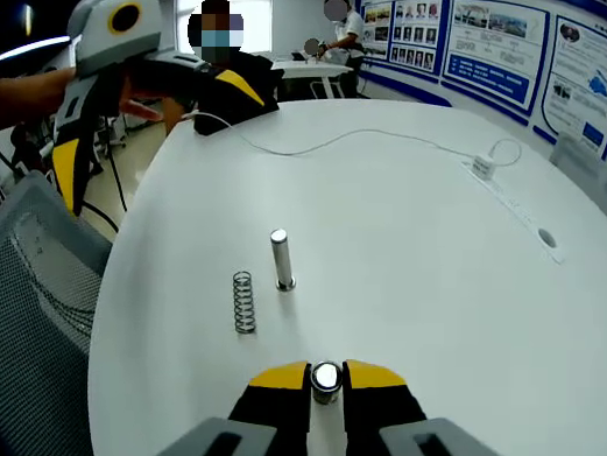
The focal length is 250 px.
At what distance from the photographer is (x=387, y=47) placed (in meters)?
2.773

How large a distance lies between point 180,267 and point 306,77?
2.422 metres

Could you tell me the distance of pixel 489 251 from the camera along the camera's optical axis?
0.223m

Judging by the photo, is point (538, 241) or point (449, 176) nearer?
point (538, 241)

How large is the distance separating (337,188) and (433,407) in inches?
10.47

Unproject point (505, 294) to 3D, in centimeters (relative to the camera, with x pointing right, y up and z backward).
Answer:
(20.1, -6.3, -17.9)

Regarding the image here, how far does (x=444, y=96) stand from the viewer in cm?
213.7

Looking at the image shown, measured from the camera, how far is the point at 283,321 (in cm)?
17.9

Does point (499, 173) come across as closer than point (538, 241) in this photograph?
No

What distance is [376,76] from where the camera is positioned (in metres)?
3.291

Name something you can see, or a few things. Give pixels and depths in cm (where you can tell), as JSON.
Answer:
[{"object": "mesh chair", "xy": [27, 309]}, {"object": "bare pin", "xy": [283, 259], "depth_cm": 17.6}]

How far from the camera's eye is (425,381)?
5.25 inches

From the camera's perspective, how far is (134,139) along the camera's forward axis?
3249 millimetres

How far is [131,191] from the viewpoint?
6.341 ft

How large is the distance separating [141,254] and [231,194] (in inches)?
5.45

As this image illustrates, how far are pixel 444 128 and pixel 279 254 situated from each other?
0.616 metres

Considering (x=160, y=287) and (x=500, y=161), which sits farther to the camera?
(x=500, y=161)

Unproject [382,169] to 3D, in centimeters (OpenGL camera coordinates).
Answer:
(11.8, 9.0, -35.2)
